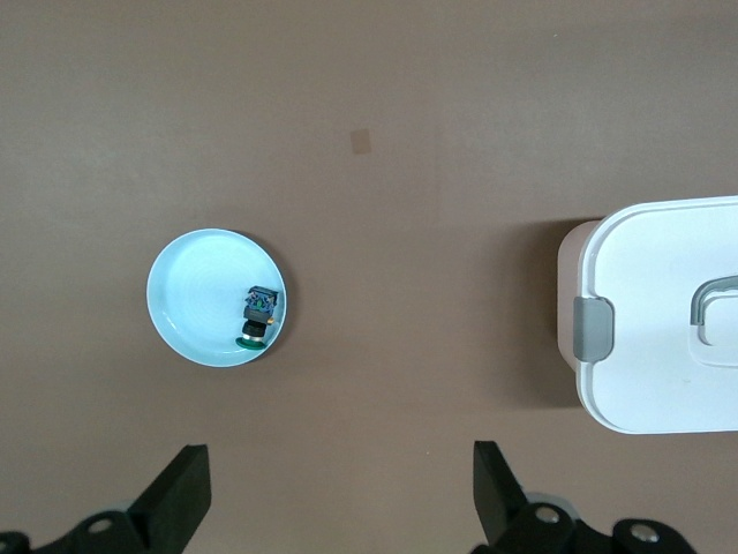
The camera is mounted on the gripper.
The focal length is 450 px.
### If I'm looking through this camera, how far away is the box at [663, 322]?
43.5 cm

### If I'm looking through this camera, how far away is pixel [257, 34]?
54.2 cm

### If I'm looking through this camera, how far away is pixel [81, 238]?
59.5 cm

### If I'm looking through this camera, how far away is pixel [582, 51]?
53.4 cm

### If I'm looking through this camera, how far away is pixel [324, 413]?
62.8 cm

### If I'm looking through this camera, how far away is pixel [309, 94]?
55.2 cm

